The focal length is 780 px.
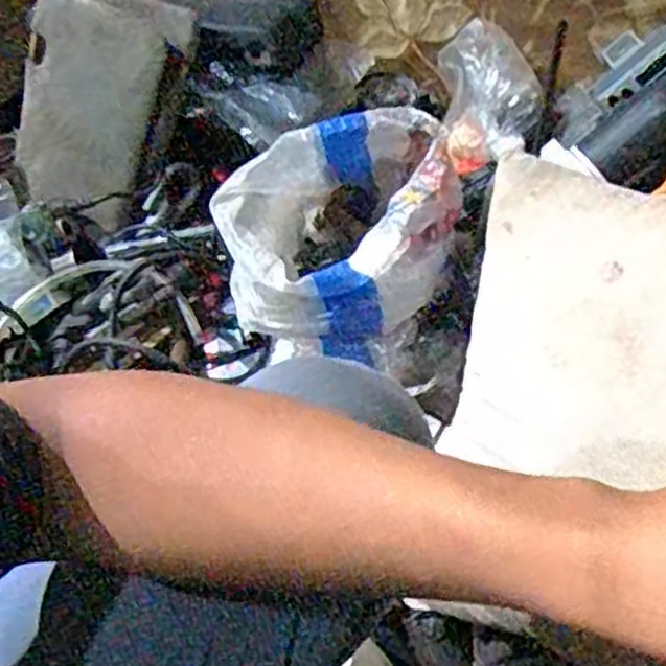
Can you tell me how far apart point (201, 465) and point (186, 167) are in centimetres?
57.2

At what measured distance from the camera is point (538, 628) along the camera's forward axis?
0.654 m

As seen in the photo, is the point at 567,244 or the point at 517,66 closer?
the point at 567,244

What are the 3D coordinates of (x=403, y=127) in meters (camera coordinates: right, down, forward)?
(0.070, -0.207, 0.775)

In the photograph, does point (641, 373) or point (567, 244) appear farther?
point (567, 244)

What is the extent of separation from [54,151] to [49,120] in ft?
0.106

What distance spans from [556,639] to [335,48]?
64.3 cm

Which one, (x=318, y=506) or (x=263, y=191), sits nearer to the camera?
(x=318, y=506)

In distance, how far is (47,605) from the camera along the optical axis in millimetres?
377

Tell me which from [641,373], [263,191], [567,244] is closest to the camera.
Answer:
[641,373]

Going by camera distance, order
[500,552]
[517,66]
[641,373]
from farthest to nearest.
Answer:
[517,66] → [641,373] → [500,552]

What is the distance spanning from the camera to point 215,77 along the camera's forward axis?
0.809 m

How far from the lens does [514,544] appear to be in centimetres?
25.8

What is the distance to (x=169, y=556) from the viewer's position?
31.7cm

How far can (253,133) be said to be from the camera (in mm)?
837

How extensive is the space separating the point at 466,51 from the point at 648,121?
214mm

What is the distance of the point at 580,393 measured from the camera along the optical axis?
1.868ft

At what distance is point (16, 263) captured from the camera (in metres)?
0.766

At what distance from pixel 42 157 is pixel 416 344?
44.0 cm

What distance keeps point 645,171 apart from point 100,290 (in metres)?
0.571

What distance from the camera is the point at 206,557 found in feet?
1.026

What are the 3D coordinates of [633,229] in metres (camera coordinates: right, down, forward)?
(0.228, -0.079, 0.592)

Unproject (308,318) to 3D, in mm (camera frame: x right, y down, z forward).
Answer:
(-23, -14, 733)
